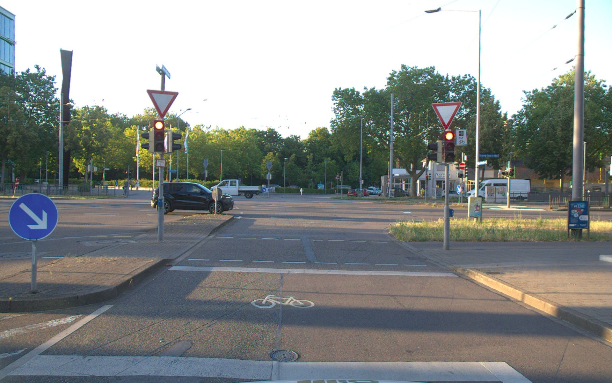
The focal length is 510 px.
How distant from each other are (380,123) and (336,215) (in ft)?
124

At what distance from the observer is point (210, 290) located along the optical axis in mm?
7889

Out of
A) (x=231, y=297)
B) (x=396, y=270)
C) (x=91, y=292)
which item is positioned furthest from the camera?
(x=396, y=270)

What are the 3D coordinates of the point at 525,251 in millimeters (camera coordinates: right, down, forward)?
(5486, 1553, 13192)

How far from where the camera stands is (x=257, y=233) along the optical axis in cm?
1718

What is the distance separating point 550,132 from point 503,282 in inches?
2270

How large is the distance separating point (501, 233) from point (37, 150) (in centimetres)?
6705

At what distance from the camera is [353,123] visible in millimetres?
65682

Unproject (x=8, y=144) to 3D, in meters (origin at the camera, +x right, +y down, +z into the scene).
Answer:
(-35.49, -4.87, 60.31)

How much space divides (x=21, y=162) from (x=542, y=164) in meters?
65.3

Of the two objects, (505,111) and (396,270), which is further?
(505,111)

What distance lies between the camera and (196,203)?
2566cm

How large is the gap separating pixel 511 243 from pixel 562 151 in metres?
49.5

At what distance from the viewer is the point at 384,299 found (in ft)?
24.6

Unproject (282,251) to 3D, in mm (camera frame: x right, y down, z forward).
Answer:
(-727, 1522, 12989)

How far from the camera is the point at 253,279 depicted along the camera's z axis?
29.1 ft

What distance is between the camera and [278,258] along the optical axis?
11.8 metres

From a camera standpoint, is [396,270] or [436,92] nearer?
[396,270]

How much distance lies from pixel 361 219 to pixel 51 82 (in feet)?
202

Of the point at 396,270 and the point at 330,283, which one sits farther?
the point at 396,270

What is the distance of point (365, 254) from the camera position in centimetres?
1286

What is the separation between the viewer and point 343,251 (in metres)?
13.4

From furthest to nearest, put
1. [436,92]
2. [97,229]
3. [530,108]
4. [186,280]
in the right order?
[530,108]
[436,92]
[97,229]
[186,280]
